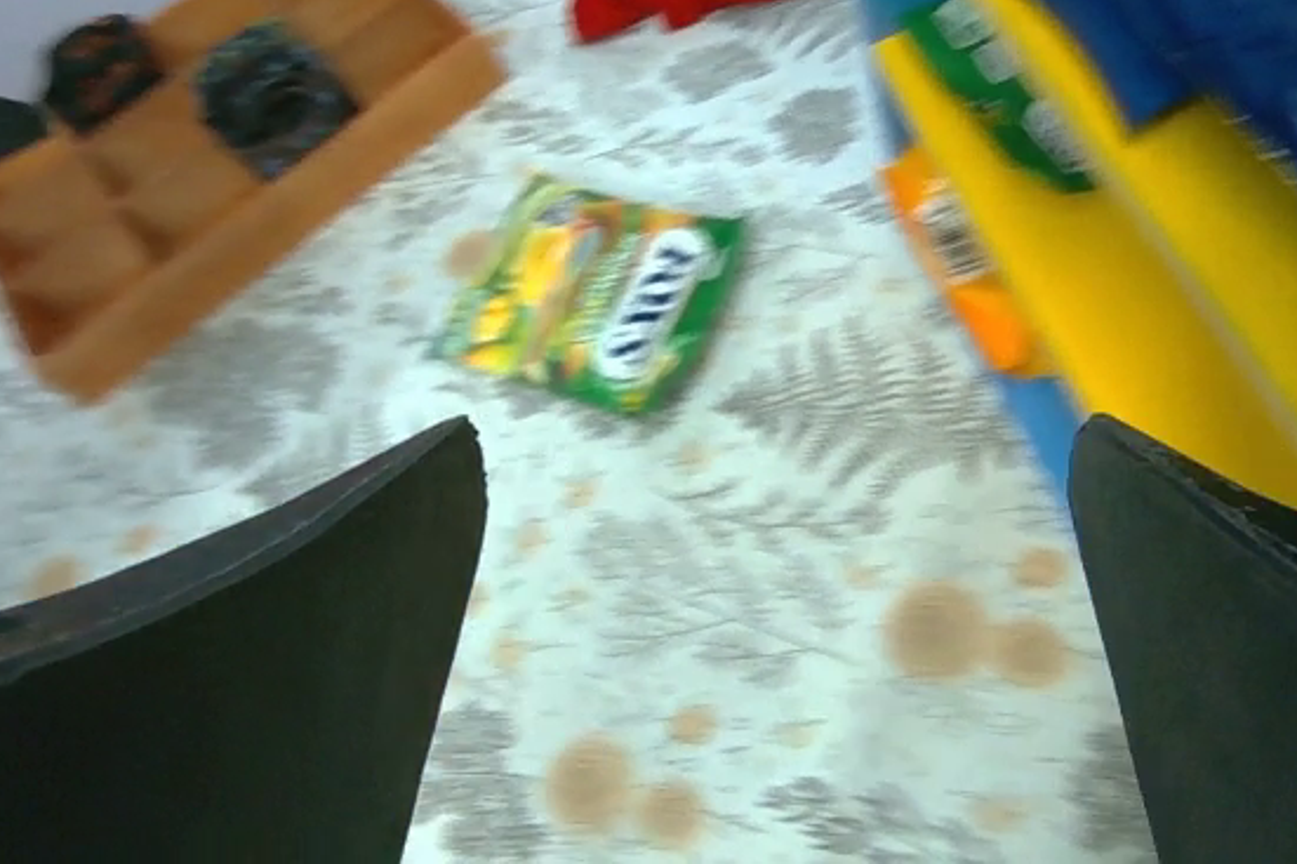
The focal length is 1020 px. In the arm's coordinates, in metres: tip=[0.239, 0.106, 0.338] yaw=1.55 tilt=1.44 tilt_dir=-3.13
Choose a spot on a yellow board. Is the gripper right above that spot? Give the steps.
Yellow board: pixel (1281, 276)
Where the gripper would land: (969, 768)
Error right in the image: about 0.091 m
Error up in the image: about 0.052 m
Image right, in the arm's axes = (cos(yaw), sin(yaw)) = (cos(1.55), sin(1.55)) = (0.021, 1.000)
Image up, in the arm's axes = (-sin(yaw), cos(yaw)) = (-1.000, 0.021)
Move = error right * image right + error up * image up = 0.091 * (0.021, 1.000) + 0.052 * (-1.000, 0.021) = (-0.050, 0.092) m
Target = tip + move = (0.239, 0.106) + (-0.050, 0.092) = (0.189, 0.198) m
Length of the move = sqrt((-0.050)^2 + 0.092^2) = 0.105 m
Lined up (within 0.02 m)? 0.105 >= 0.02, so no
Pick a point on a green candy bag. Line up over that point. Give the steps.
Green candy bag: pixel (587, 309)
Where the gripper would land: (969, 768)
Error right in the image: about -0.185 m
Error up in the image: about 0.237 m
Image right, in the arm's axes = (cos(yaw), sin(yaw)) = (cos(1.55), sin(1.55)) = (0.021, 1.000)
Image up, in the arm's axes = (-sin(yaw), cos(yaw)) = (-1.000, 0.021)
Move = error right * image right + error up * image up = -0.185 * (0.021, 1.000) + 0.237 * (-1.000, 0.021) = (-0.241, -0.180) m
Target = tip + move = (0.239, 0.106) + (-0.241, -0.180) = (-0.002, -0.074) m
Length of the move = sqrt((-0.241)^2 + (-0.180)^2) = 0.301 m
Lined up already (within 0.02 m)? 0.301 >= 0.02, so no
